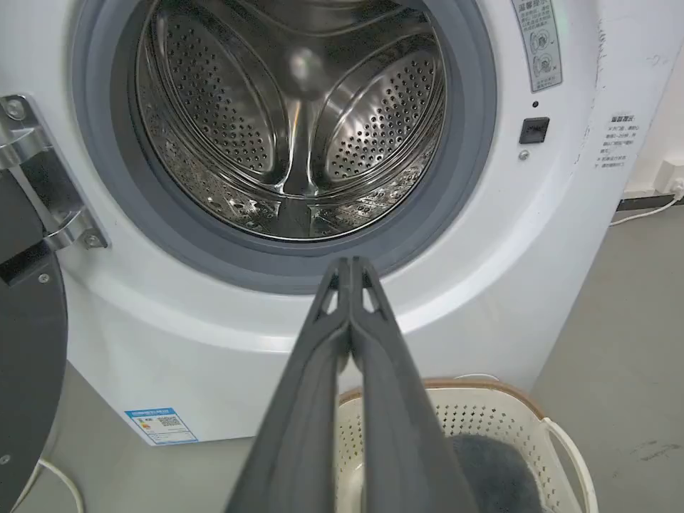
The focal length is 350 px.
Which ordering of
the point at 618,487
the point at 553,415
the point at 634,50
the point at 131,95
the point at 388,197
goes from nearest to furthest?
the point at 634,50 < the point at 131,95 < the point at 388,197 < the point at 618,487 < the point at 553,415

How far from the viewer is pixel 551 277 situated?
37.1 centimetres

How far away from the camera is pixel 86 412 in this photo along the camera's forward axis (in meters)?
0.647

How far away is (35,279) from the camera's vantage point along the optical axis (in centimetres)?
28.1

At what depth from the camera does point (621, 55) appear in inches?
9.22

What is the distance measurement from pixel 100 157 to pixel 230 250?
150 mm

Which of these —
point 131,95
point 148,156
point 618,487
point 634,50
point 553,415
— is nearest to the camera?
point 634,50

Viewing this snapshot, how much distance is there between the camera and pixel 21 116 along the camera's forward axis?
26.1cm

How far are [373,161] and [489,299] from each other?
20.8cm

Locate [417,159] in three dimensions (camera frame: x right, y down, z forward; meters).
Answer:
(0.080, -0.105, 0.371)

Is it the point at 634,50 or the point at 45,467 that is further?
the point at 45,467

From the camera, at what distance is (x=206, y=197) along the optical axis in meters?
0.424

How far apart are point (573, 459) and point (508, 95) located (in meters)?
0.382

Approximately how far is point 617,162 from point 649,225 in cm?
88.5

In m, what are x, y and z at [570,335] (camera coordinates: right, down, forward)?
(0.459, 0.160, 0.678)

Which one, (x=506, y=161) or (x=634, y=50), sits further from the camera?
(x=506, y=161)

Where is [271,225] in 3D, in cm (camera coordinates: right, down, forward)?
(-9.4, -4.1, 46.3)

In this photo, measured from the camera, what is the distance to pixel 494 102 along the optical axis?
10.65 inches

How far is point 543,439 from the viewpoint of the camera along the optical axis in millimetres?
414

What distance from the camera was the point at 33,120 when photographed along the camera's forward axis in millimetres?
264

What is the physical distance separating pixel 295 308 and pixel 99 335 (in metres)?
0.216

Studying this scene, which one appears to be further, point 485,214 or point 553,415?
point 553,415

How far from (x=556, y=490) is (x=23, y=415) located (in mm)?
542
